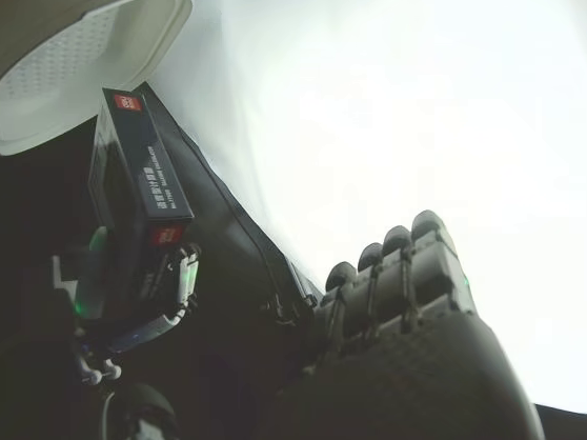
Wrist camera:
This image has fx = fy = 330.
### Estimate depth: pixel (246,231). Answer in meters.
It's roughly 0.544 m from the lens.

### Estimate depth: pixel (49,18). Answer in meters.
It's roughly 0.208 m from the lens.

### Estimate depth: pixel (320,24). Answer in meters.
It's roughly 0.301 m from the lens.

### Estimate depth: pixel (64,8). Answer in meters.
It's roughly 0.210 m from the lens.

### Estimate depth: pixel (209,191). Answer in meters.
It's roughly 0.530 m from the lens.

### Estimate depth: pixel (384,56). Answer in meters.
It's roughly 0.287 m from the lens.

